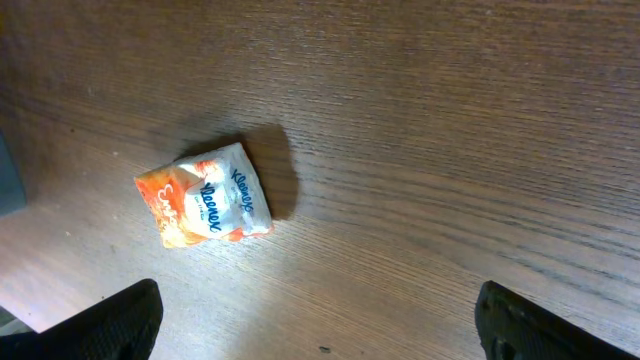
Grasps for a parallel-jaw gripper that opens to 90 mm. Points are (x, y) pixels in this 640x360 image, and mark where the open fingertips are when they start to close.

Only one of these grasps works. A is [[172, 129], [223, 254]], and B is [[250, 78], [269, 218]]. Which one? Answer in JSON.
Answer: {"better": "A", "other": "finger_hits_object"}

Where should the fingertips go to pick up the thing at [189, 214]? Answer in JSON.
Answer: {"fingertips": [[187, 136], [230, 243]]}

